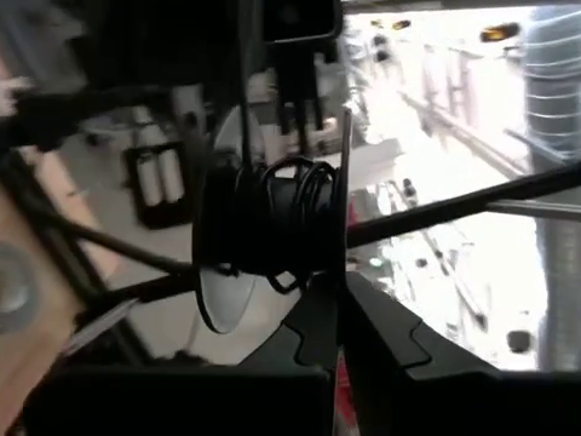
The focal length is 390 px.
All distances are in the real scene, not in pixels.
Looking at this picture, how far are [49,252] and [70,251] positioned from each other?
4.4 centimetres

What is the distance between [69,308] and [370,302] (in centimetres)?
82.9

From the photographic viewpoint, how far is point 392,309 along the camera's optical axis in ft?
0.26

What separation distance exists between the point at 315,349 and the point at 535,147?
117.93 inches

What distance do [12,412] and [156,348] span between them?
0.42m

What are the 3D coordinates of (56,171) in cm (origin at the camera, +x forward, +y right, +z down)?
(81.5, -48.6, -9.7)

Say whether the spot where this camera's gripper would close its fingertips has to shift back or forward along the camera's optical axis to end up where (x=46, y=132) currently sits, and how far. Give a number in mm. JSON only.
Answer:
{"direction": "forward", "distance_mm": 554}

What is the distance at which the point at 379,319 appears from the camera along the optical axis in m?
0.07

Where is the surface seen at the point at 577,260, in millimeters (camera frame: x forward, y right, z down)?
(2706, 2030, 304)

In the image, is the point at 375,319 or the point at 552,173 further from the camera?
the point at 552,173

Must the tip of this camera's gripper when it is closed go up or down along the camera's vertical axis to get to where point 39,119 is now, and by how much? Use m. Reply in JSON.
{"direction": "up", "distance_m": 0.184}

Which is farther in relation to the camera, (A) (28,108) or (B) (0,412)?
(A) (28,108)

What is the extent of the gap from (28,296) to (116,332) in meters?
0.28

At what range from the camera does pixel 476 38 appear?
3.51 m

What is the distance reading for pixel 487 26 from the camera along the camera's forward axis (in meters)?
3.32

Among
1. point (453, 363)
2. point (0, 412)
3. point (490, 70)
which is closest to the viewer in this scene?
point (453, 363)

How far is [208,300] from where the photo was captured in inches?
4.63

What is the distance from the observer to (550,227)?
272.3cm

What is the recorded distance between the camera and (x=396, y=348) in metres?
0.06

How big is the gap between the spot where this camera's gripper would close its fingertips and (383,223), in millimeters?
633

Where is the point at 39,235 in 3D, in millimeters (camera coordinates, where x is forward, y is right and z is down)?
(734, -470, 33)

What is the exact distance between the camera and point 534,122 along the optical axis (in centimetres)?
248.7

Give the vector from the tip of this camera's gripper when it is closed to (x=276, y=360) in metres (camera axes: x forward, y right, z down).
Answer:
(-0.049, -0.014, 0.002)

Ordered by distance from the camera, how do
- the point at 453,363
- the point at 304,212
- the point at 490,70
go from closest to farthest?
1. the point at 453,363
2. the point at 304,212
3. the point at 490,70

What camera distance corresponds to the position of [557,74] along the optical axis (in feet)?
7.28

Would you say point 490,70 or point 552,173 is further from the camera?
point 490,70

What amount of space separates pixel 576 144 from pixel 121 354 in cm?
266.9
